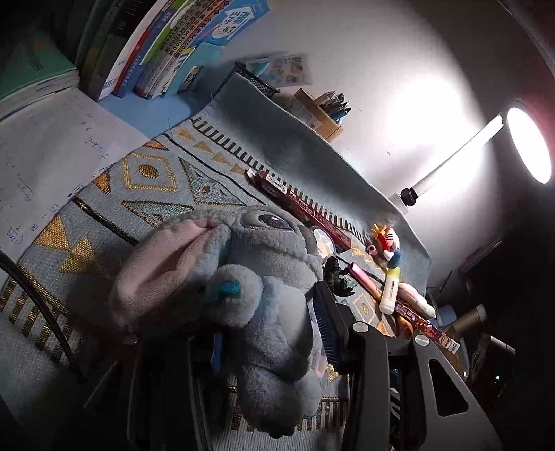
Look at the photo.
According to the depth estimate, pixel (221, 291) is 0.079 m from the camera.
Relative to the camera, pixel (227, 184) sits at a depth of 0.212 m.
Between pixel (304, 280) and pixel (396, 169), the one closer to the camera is pixel (304, 280).
